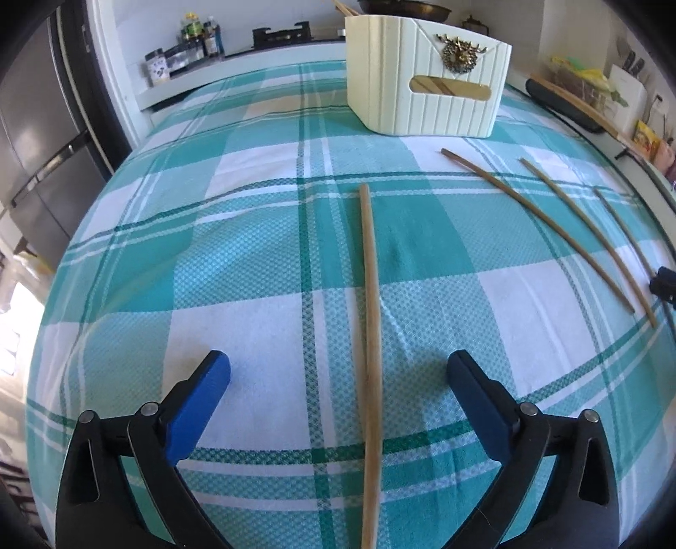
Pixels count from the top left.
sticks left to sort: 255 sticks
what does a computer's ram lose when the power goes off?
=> the data stored in it
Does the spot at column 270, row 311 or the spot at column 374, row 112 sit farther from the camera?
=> the spot at column 374, row 112
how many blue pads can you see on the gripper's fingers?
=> there are two blue pads.
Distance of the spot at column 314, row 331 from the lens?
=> 12.1 cm
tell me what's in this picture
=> a gripper is held over a table with a teal and white checked cloth, with some thin wooden sticks and a cream ribbed container on it and a kitchen behind.
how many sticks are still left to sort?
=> there are 255 sticks left to sort.
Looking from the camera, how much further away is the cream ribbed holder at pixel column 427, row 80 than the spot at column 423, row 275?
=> 4.0 cm
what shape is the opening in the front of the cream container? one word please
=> rectangular
